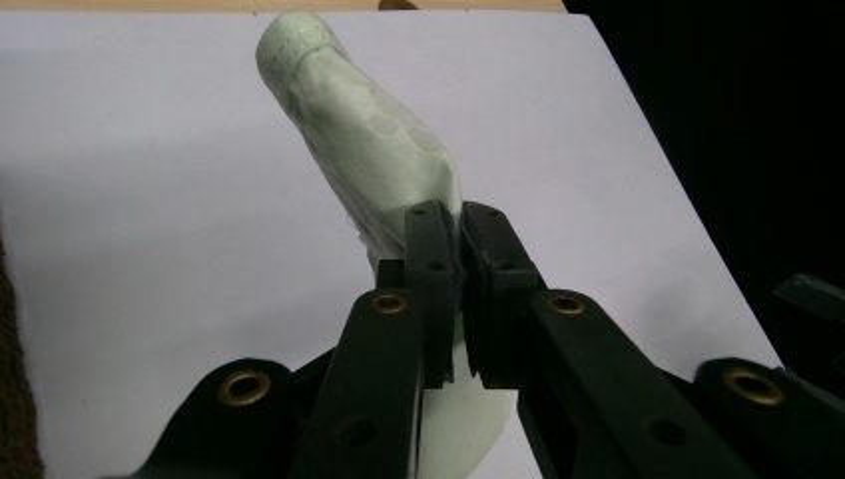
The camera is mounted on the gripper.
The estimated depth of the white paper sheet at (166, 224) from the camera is 246 mm.
